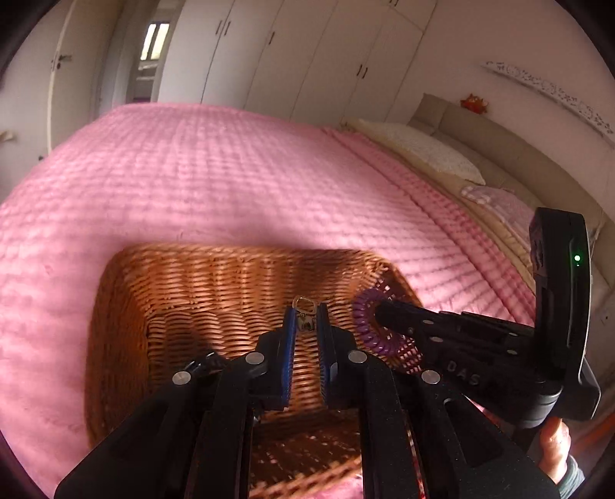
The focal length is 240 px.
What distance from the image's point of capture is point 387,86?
5.847ft

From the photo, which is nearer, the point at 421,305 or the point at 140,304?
the point at 140,304

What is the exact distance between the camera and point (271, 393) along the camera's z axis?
0.066 meters

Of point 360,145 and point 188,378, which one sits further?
point 360,145

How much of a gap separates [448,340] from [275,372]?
0.322 ft

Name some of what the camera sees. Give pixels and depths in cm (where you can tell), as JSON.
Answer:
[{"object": "brown woven wicker basket", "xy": [127, 319], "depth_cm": 13.7}, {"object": "tiny silver metal charm", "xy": [305, 316], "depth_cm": 12.3}, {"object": "purple spiral hair tie", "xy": [365, 326]}]

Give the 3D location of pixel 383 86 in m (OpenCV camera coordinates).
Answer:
(0.734, -1.614, 1.771)

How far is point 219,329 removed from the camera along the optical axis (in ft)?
0.620

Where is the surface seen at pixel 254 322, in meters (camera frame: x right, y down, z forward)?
(-0.049, 0.064, 0.210)

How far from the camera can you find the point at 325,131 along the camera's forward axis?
1158 mm

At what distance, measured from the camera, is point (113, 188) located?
0.906ft

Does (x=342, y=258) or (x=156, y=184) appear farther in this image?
(x=156, y=184)

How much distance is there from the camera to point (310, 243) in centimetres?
34.5

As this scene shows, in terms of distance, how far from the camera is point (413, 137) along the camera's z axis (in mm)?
1075

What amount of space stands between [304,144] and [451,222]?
579mm

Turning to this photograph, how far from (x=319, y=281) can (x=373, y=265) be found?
2.68 inches

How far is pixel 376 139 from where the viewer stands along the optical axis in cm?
116.9

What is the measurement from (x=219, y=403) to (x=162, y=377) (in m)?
0.131
